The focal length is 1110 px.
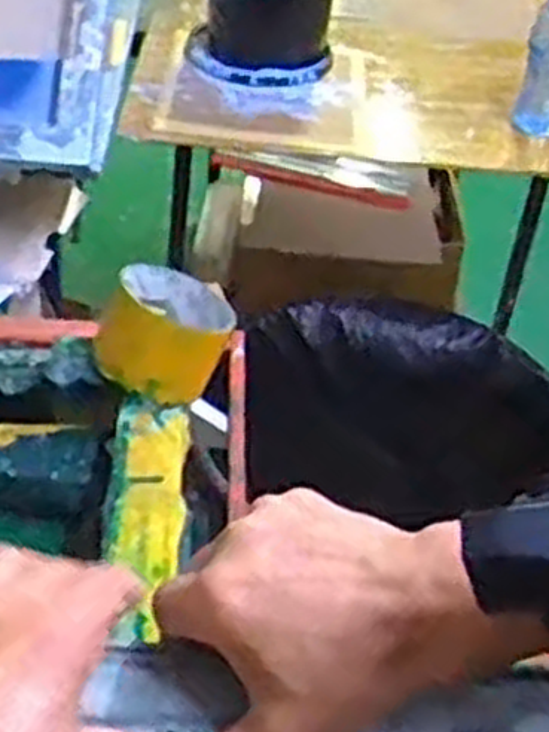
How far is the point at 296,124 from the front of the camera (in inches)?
57.15

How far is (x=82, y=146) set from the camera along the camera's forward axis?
1271mm

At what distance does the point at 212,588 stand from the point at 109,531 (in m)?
0.221

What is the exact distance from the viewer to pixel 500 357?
1.512 m

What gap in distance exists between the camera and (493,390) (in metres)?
1.499

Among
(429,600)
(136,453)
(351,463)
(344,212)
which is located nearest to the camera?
(429,600)

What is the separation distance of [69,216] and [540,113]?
2.212 ft

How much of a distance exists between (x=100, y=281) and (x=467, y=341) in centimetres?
151.9

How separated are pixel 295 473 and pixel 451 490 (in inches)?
8.30

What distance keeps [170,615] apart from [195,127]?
111.1 cm

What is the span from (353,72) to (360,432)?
526 mm

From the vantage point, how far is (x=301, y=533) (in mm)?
447

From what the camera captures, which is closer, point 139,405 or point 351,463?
point 139,405

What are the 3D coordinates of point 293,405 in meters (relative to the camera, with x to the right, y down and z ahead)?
(0.027, 0.052, 1.548)

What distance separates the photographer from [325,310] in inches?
63.01

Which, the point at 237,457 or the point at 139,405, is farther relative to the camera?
the point at 237,457

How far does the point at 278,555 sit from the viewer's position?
440 millimetres

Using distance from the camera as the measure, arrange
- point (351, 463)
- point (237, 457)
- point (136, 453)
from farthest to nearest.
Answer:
1. point (351, 463)
2. point (237, 457)
3. point (136, 453)

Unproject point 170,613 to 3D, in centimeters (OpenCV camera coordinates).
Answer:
(-4.2, 9.9, 46.1)

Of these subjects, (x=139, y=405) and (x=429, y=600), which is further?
(x=139, y=405)

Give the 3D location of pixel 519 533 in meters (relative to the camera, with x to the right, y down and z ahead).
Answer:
(0.080, 0.053, 0.366)

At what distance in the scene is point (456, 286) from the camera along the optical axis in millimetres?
2181

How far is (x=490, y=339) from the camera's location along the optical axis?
59.75 inches
